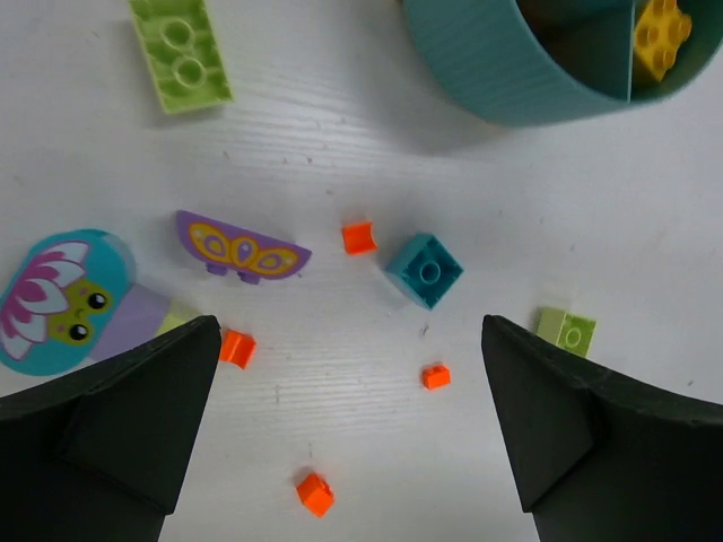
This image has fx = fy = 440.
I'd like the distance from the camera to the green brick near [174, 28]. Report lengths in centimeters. The green brick near [174, 28] sits about 19.2 centimeters away.
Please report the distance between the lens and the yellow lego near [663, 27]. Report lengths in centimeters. 21.2 centimeters or so.
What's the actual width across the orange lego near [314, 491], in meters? The orange lego near [314, 491]: about 0.021 meters.
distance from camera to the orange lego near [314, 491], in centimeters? Maybe 25.4 centimeters.
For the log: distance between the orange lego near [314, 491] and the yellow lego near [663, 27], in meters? Around 0.303 meters.
